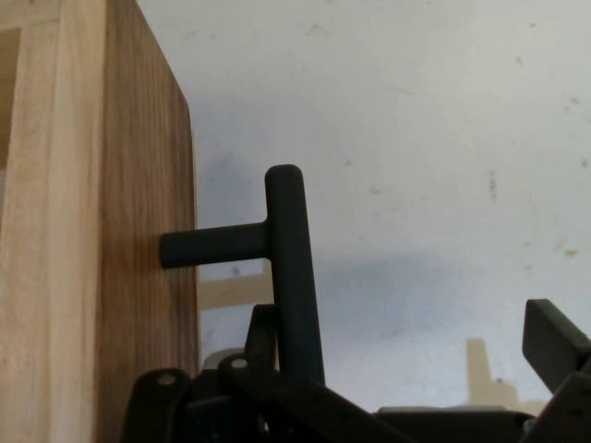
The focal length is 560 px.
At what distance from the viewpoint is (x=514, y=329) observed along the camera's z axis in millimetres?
247

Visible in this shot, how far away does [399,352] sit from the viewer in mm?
249

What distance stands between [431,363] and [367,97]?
0.463 ft

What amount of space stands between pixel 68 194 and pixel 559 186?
0.221m

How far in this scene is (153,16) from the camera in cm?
33.7

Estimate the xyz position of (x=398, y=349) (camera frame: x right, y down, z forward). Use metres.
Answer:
(0.046, 0.057, 0.249)

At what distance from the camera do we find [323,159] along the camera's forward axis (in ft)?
0.947

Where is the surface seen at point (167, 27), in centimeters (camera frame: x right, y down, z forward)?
(-7.6, -11.5, 33.2)

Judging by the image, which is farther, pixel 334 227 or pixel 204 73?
pixel 204 73

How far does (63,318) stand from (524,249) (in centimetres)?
20.4

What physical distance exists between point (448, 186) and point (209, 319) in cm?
13.3

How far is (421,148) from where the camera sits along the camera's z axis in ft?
0.934

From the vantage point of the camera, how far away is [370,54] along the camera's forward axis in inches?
12.17

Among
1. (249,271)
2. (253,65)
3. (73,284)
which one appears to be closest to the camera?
(73,284)

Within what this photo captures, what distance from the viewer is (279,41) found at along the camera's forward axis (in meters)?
0.319

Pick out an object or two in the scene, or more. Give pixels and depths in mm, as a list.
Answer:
- drawer handle (291, 278): 180 mm

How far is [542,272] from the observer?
255 mm

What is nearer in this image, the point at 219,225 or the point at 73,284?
the point at 73,284
